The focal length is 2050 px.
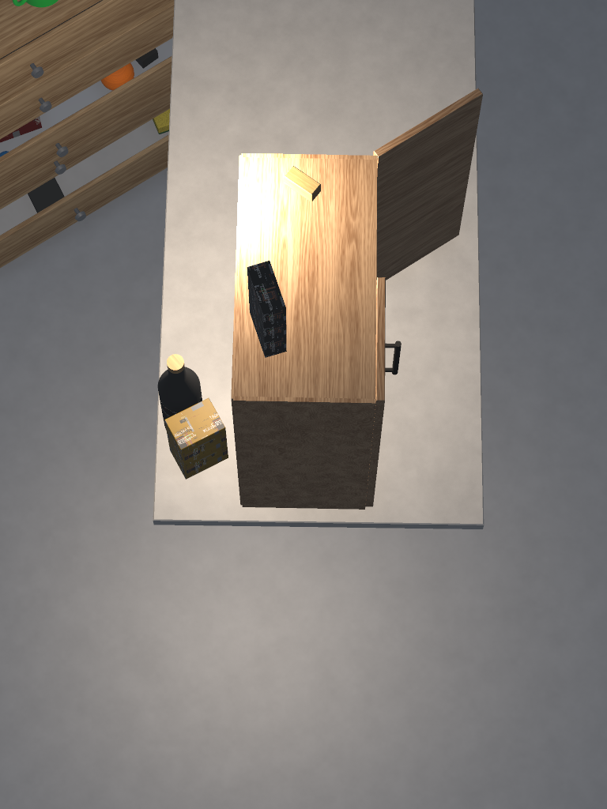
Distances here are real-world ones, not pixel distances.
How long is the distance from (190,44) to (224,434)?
35.16 inches

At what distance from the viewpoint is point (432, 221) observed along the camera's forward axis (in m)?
3.811

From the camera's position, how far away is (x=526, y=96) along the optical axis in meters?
5.061

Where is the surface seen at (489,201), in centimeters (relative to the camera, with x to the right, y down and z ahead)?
(45.0, -49.2, 496.2)

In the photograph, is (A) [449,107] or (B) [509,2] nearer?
(A) [449,107]

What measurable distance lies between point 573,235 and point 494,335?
326 millimetres

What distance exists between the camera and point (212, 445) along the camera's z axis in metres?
3.695

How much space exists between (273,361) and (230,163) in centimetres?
85.3

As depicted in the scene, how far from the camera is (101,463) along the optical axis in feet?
15.504

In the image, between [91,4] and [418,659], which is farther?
[418,659]

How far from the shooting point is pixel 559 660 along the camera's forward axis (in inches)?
179.77

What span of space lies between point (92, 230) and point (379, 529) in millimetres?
1014

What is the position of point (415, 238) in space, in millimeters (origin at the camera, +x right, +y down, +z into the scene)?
(209, -310, 3833)

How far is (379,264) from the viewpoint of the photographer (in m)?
3.832

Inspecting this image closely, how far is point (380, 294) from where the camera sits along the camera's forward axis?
10.868ft

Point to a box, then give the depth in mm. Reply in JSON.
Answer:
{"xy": [197, 438], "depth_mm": 3639}

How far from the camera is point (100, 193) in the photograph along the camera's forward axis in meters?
4.874

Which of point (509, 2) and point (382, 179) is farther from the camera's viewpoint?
point (509, 2)
